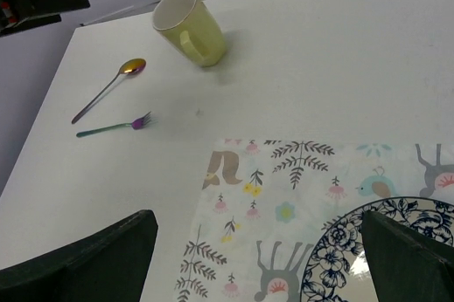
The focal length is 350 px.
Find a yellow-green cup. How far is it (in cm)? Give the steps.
Location: (183, 20)
Edges: (174, 46), (208, 12)
Size in the image = √((208 - 174)² + (46 - 12)²) = 48 px
Real size ≈ 7.4 cm
Distance = focal length · real size / size in the image = 350 · 7.4 / 48 = 54.0 cm
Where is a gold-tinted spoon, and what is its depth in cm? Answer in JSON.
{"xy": [132, 66], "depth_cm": 68.5}
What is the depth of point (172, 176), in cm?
54.3
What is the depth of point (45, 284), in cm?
7.4
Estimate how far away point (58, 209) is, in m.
0.637
